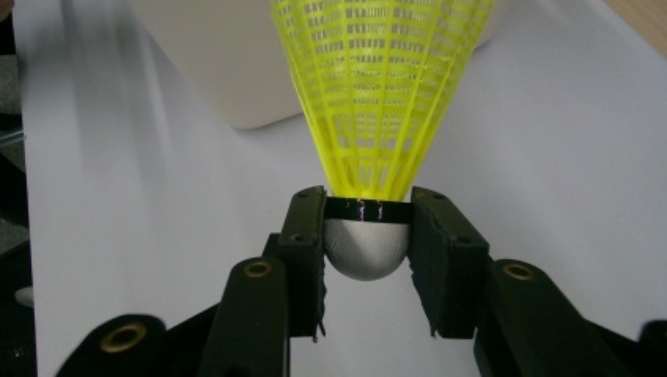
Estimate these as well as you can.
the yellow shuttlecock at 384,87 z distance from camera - 9 cm.
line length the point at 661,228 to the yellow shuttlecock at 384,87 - 25 cm.
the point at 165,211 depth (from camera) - 25 cm.
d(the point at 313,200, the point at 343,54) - 4 cm.
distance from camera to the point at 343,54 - 9 cm.
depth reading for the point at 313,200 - 9 cm.
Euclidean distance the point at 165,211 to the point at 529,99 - 29 cm.
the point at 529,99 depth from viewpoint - 27 cm.
